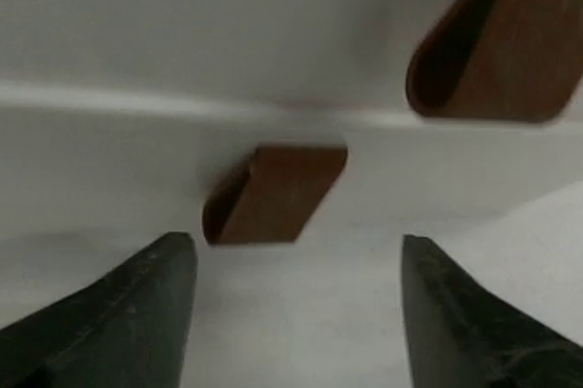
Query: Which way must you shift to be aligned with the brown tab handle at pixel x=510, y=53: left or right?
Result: right
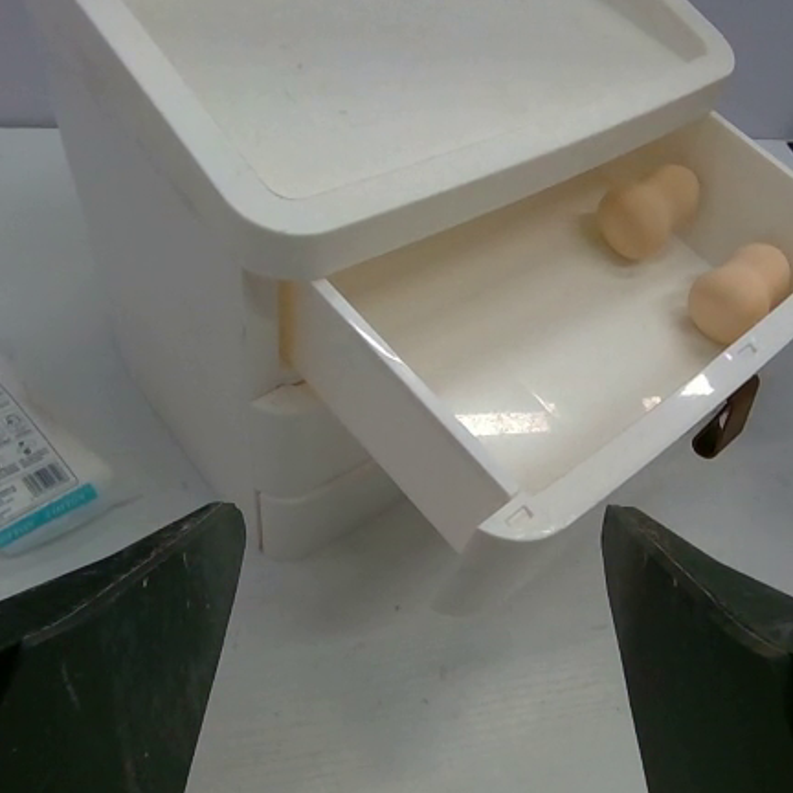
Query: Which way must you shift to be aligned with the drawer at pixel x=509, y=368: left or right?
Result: right
